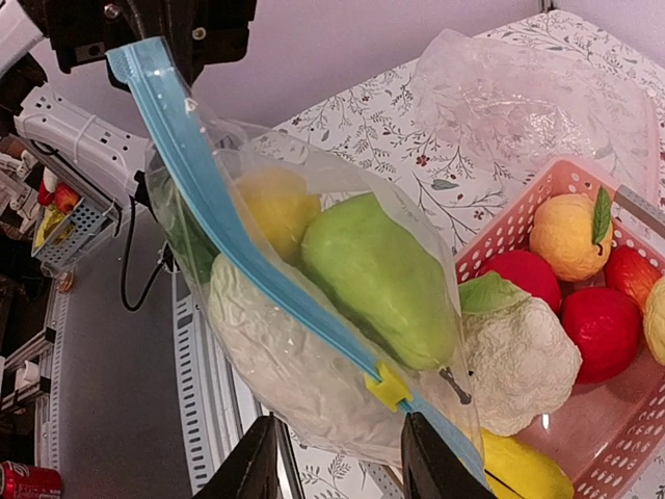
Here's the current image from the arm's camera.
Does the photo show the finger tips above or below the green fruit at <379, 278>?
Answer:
below
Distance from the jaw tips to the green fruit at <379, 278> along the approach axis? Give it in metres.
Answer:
0.054
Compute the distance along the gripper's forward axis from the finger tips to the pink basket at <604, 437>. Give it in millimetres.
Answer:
55
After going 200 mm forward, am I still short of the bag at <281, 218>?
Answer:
no
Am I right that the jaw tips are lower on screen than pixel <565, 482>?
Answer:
no
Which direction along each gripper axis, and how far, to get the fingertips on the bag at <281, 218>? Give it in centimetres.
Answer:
left 2.3 / up 3.6 / forward 7.4
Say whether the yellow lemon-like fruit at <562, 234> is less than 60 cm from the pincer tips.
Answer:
yes
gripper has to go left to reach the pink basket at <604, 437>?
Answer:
no
